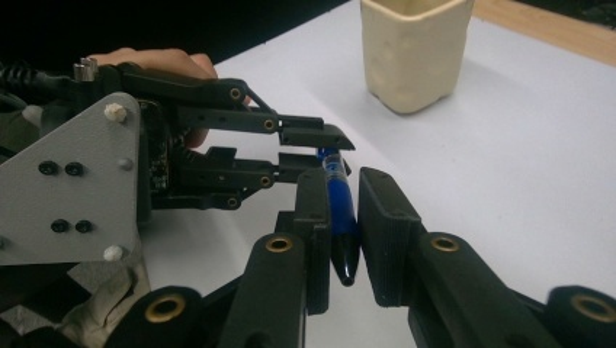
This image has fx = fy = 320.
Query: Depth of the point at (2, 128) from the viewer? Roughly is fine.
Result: About 11cm from the camera.
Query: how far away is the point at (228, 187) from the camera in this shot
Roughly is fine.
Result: Around 18cm.
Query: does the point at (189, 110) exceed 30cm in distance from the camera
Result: no
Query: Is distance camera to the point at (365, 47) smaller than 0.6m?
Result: yes
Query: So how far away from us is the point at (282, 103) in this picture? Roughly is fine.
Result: 39cm or so.
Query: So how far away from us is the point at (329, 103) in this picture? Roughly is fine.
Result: I'd estimate 37cm.
